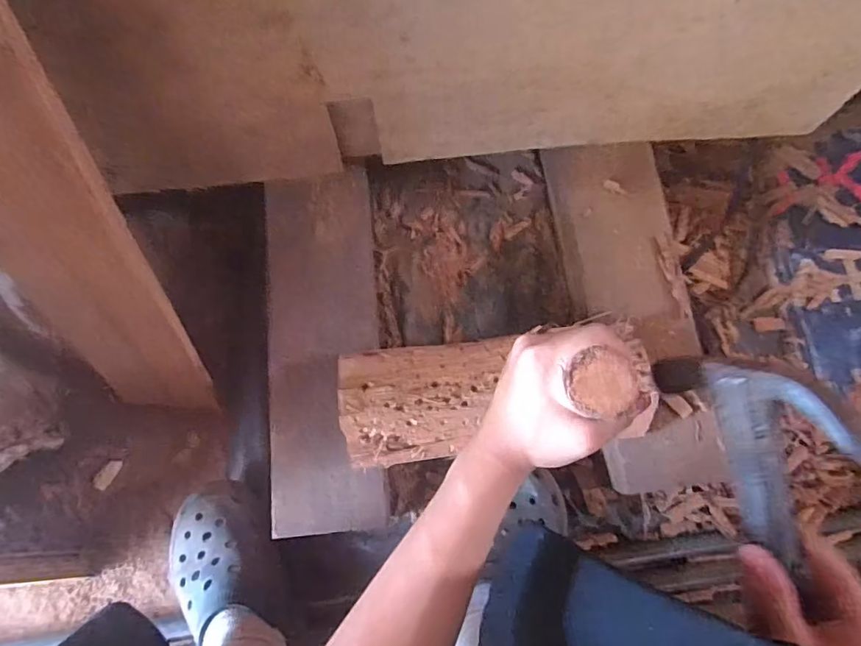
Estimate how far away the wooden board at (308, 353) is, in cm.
56.0
